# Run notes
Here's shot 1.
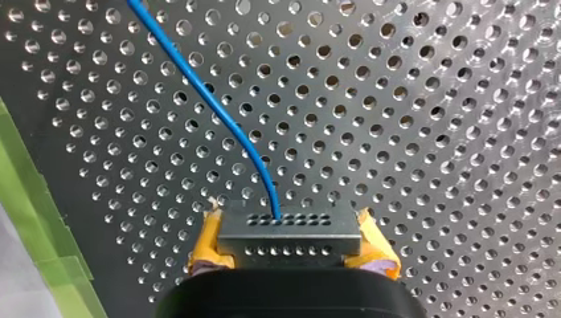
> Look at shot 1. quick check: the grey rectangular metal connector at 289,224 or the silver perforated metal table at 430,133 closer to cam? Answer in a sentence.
Comparing the grey rectangular metal connector at 289,224 and the silver perforated metal table at 430,133, the smaller distance from the camera belongs to the grey rectangular metal connector.
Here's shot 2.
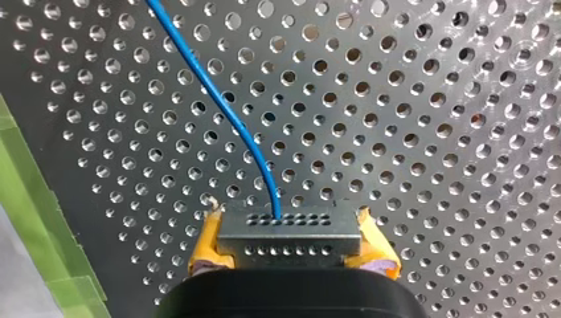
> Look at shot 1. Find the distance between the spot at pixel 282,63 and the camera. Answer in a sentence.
From where the picture was taken, the spot at pixel 282,63 is about 25.6 centimetres away.
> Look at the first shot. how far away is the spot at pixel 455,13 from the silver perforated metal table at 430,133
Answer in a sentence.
The vector from the silver perforated metal table at 430,133 to the spot at pixel 455,13 has a length of 7.5 centimetres.
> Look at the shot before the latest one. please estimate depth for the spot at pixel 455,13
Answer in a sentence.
The z-distance from the camera to the spot at pixel 455,13 is 24.1 centimetres.
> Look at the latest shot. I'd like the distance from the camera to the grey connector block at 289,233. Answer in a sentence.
From where the picture was taken, the grey connector block at 289,233 is about 11.1 centimetres away.
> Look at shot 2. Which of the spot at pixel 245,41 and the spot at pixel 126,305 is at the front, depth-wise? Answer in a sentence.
Out of the spot at pixel 245,41 and the spot at pixel 126,305, closest to the camera is the spot at pixel 245,41.
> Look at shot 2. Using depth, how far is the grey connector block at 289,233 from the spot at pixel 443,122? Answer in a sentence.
The straight-line distance between the grey connector block at 289,233 and the spot at pixel 443,122 is 17.0 centimetres.
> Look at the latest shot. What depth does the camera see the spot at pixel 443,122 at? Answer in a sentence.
In camera coordinates, the spot at pixel 443,122 has a depth of 24.3 centimetres.
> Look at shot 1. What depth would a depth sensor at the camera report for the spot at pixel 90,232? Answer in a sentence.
In camera coordinates, the spot at pixel 90,232 has a depth of 31.4 centimetres.
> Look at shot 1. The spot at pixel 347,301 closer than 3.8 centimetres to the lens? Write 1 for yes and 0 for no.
0
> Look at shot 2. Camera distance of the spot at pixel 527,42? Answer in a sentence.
The distance from the camera to the spot at pixel 527,42 is 22.4 centimetres.
